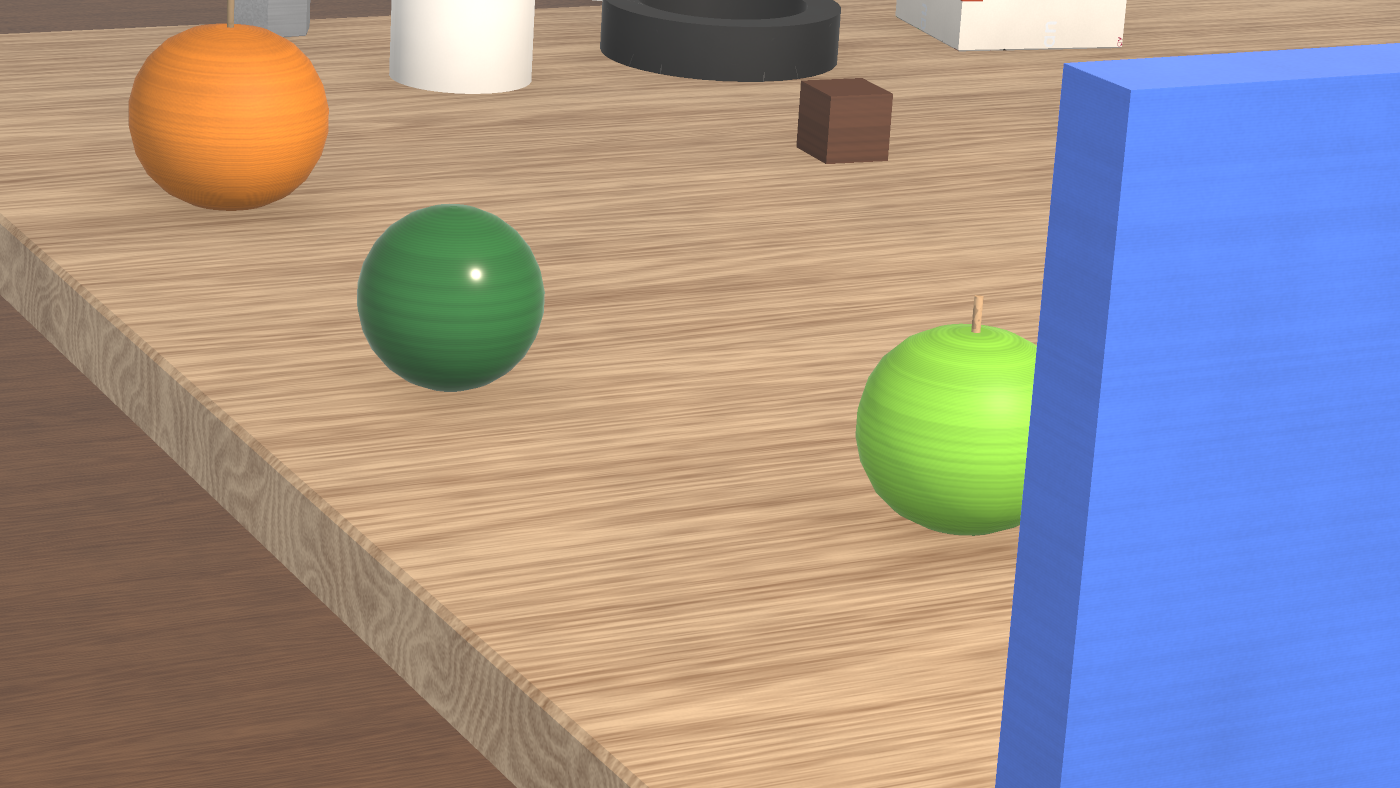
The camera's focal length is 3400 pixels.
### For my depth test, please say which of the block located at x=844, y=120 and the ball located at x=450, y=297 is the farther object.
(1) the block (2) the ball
1

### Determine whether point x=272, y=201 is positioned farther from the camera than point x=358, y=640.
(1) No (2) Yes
1

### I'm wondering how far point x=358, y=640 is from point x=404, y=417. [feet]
5 feet

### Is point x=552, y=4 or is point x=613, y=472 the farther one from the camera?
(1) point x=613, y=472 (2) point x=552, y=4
2

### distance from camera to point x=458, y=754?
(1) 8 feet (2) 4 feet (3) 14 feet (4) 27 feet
1

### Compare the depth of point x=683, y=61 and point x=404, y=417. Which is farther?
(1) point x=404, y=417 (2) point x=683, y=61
2

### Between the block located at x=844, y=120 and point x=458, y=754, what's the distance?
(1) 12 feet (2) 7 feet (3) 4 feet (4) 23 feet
3

